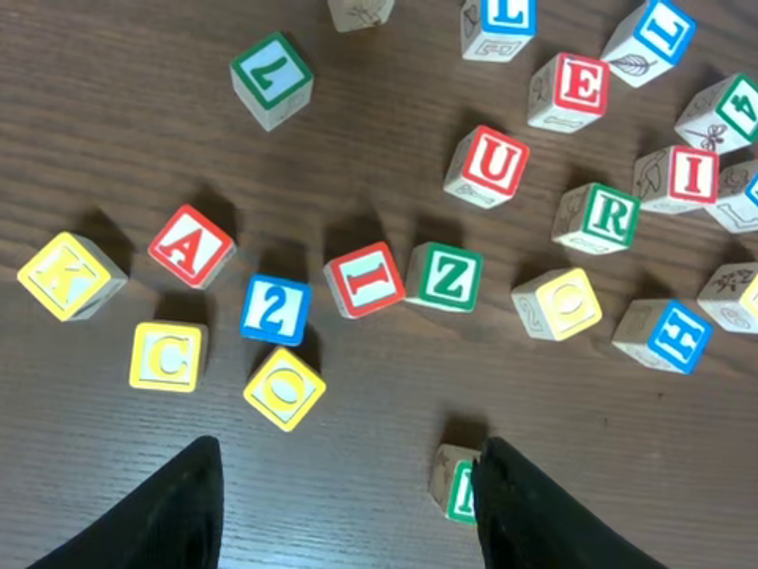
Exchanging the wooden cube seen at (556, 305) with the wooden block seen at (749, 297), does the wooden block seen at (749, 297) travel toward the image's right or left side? Left.
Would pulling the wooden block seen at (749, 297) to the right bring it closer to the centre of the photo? No.
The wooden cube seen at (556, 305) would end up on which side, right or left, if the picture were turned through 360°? Right.
